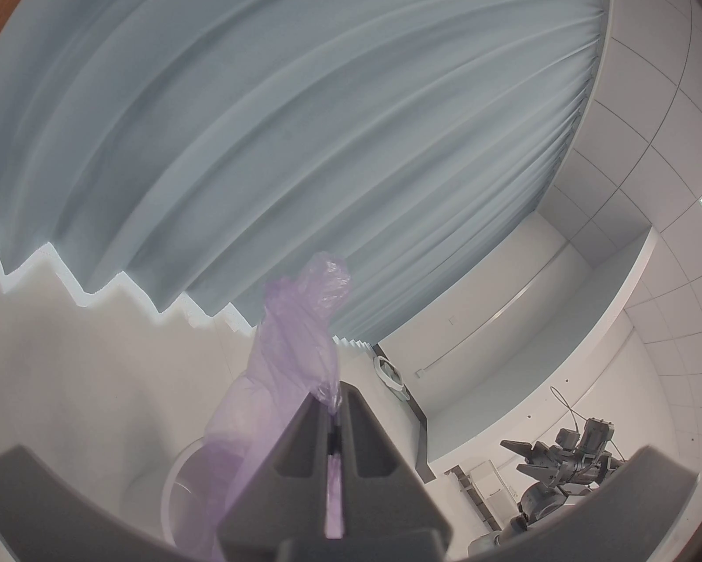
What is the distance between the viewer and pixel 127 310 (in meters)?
0.405

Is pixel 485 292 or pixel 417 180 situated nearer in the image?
pixel 417 180

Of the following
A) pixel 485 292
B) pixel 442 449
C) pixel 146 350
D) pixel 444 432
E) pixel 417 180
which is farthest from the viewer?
pixel 485 292

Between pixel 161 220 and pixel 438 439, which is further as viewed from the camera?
pixel 438 439

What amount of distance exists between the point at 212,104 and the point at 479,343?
278.6 cm

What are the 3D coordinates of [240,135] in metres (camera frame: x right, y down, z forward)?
(-0.214, -0.287, 0.366)

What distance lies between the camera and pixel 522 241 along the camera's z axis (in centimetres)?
232.3

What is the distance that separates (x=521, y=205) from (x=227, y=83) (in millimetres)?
2358

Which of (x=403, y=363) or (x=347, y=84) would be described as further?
(x=403, y=363)

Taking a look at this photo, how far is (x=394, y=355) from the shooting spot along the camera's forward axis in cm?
254.4

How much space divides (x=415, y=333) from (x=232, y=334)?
216.5 cm

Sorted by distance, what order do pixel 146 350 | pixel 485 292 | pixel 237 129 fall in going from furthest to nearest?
pixel 485 292 > pixel 146 350 > pixel 237 129

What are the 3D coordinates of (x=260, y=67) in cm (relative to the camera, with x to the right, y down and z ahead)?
(-12.9, -32.3, 24.3)

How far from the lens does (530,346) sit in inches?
78.78

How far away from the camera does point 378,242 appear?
91.0cm

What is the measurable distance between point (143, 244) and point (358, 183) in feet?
1.866

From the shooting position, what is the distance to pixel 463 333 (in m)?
2.385

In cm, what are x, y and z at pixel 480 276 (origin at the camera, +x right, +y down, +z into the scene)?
(147.0, -4.0, 243.0)

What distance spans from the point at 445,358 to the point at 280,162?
2.549 meters

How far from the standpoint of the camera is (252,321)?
0.824 metres

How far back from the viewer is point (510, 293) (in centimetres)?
229.2

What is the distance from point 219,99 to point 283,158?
0.175 m

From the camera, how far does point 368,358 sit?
2.197 metres
